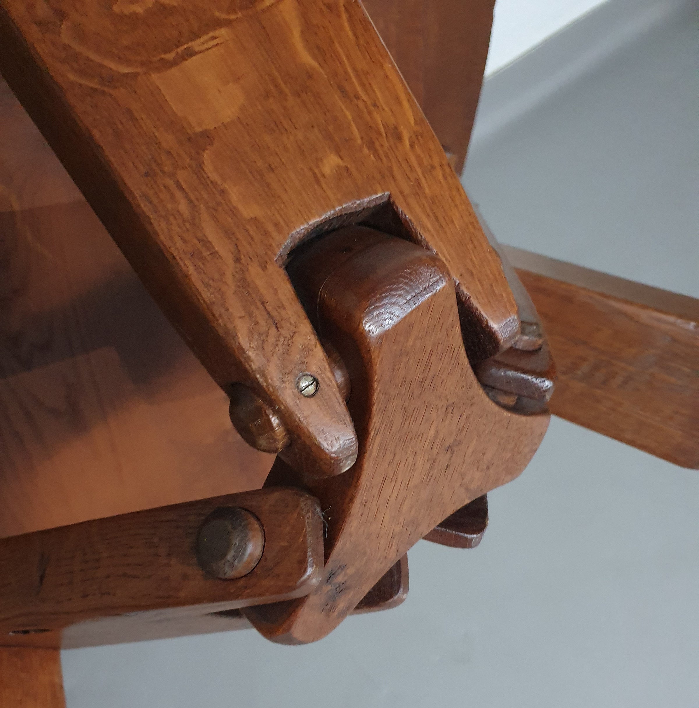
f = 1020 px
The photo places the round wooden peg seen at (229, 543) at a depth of 0.34 m.
